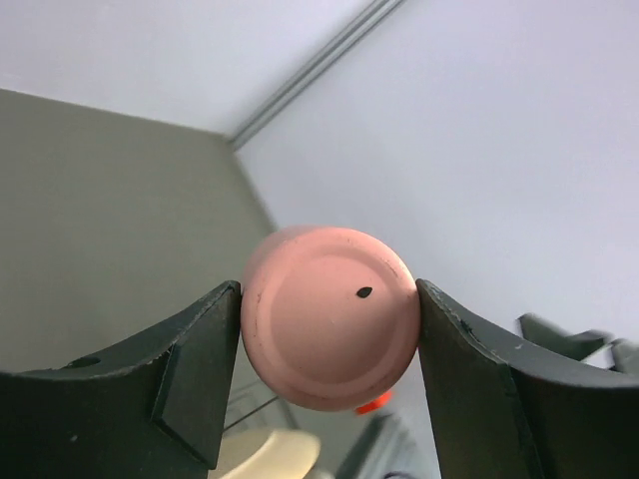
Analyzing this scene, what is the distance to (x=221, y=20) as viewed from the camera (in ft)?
2.001

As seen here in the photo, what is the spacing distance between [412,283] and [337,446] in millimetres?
648

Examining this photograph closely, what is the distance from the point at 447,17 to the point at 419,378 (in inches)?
27.80

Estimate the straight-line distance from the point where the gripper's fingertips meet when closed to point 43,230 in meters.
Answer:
0.465

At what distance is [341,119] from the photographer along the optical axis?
81.3cm

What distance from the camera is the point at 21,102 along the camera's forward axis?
0.537m

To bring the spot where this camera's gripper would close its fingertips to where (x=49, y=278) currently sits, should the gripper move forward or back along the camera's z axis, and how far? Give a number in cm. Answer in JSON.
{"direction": "forward", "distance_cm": 29.1}

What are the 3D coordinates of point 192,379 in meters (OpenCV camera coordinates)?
(-0.032, 0.034, 0.095)

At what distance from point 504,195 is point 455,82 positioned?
226mm

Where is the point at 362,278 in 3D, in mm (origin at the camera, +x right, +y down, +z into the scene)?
(13, 13, 129)

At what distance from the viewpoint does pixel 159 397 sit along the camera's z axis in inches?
3.04

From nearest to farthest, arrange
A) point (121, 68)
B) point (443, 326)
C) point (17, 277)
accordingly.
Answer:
point (443, 326) → point (17, 277) → point (121, 68)

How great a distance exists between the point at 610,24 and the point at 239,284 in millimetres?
768

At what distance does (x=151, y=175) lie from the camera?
672mm

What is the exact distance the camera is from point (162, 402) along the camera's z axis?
0.257 ft

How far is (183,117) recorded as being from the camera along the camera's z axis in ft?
2.562

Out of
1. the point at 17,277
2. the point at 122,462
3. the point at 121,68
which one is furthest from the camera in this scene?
the point at 121,68

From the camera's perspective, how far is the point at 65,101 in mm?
587

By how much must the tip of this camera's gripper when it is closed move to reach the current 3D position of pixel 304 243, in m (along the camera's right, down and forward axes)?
(-0.008, -0.018, -0.022)

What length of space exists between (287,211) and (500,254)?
454mm

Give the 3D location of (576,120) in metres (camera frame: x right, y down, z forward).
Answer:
(0.420, -0.200, 0.643)

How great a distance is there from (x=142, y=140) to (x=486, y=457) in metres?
0.758

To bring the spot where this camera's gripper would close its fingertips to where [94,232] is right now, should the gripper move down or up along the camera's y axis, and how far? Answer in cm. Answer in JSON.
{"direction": "up", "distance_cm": 3.0}

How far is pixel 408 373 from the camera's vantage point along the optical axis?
2.683 ft

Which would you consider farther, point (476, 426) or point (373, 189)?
point (373, 189)

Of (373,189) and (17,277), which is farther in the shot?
(373,189)
